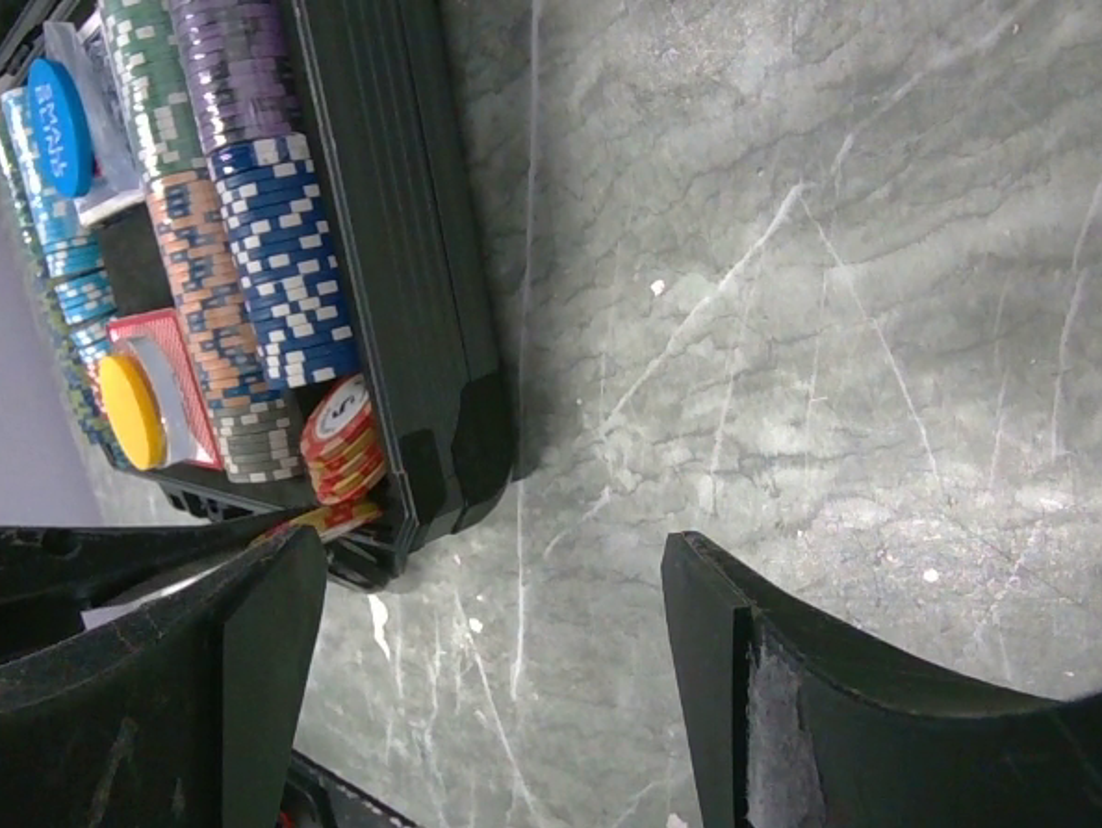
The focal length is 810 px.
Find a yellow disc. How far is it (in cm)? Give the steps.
Position in the image: (125, 385)
Opposite edges: (116, 355), (148, 468)
Span in pixels = √((148 − 116)² + (468 − 355)²) = 117 px
Real span ≈ 4.7 cm
Distance from the camera = focal length × real span ÷ span in pixels = 810 × 4.7 ÷ 117 = 32.5 cm
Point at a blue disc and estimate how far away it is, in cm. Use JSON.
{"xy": [60, 119], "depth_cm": 29.2}
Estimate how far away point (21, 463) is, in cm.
74.1
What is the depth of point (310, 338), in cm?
22.9
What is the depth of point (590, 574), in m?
0.265
